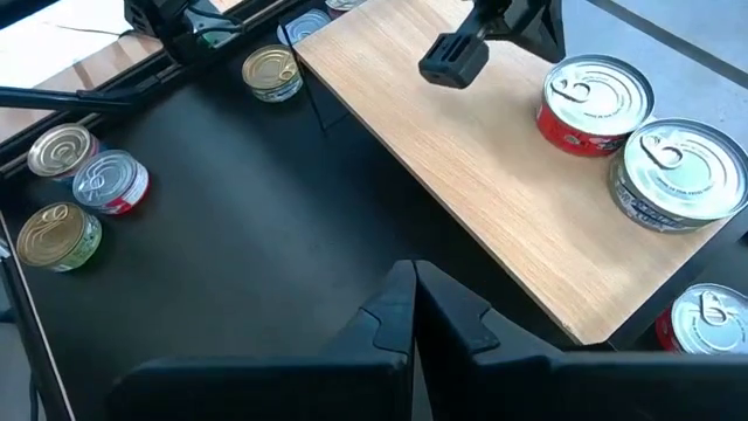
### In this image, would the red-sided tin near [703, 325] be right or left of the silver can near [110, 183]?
right

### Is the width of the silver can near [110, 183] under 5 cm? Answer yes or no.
No

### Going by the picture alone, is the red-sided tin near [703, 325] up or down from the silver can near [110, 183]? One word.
down

